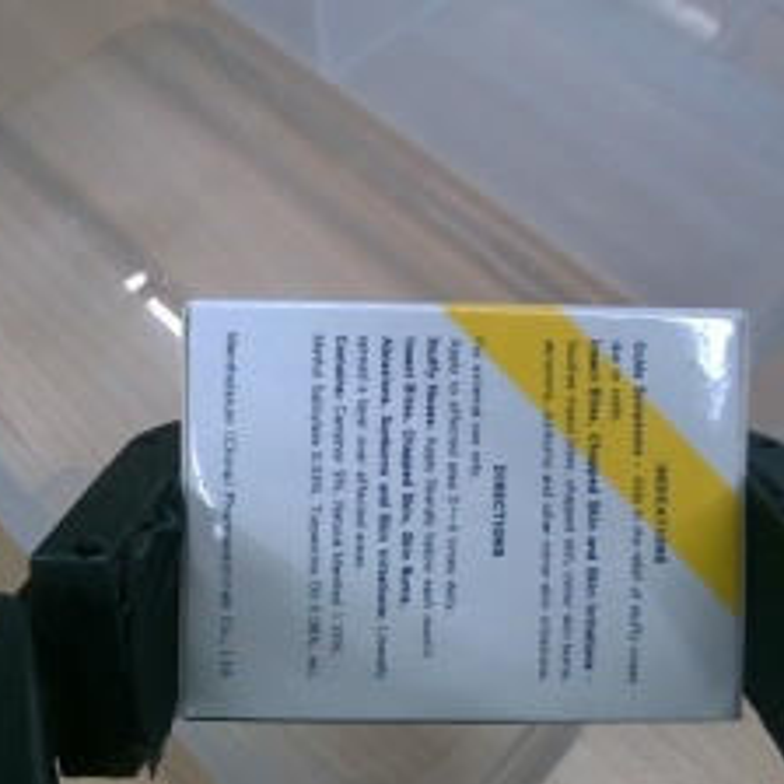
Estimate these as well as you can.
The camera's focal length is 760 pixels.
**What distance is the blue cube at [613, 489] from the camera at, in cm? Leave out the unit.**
No blue cube in view

**the carton at [463, 435] how wide
Measure in cm. Leave out the unit.**
6.0

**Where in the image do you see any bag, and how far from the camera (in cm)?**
Bag not visible

